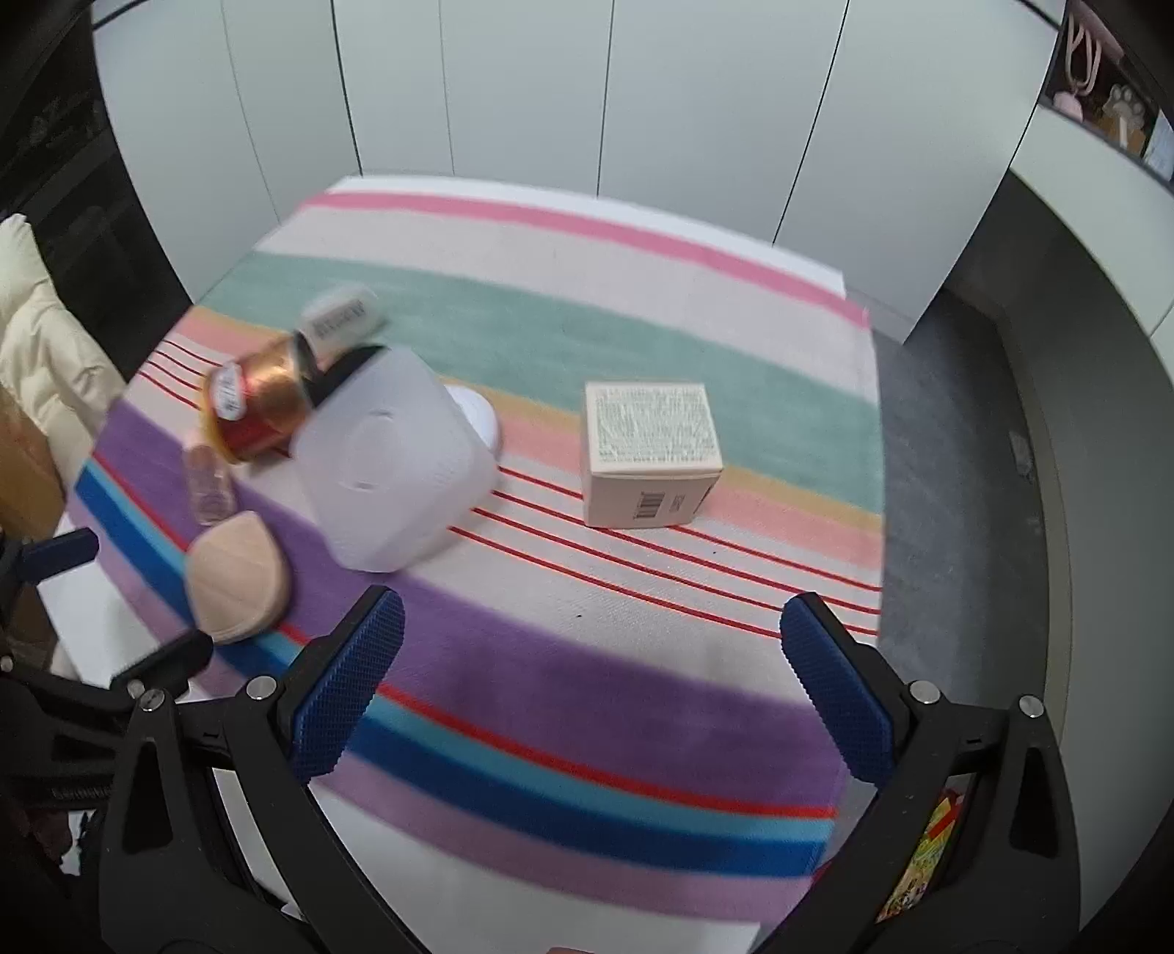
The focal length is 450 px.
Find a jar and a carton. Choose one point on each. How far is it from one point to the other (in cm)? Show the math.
Jar: at (254, 401), depth ≈ 17.7 cm
Carton: at (650, 452), depth ≈ 16.8 cm
Difference across the image ≈ 19.1 cm
Depth difference = 17.7 − 16.8 = 0.9 cm
Distance = √(difference across the image² + depth difference²) = √(19.1² + 0.9²) = 19.1 cm
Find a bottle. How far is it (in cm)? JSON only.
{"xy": [210, 492], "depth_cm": 18.3}
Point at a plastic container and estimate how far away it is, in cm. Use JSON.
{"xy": [400, 470], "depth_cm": 17.0}
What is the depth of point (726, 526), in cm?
20.9
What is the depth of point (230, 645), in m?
0.158
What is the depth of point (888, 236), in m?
0.778
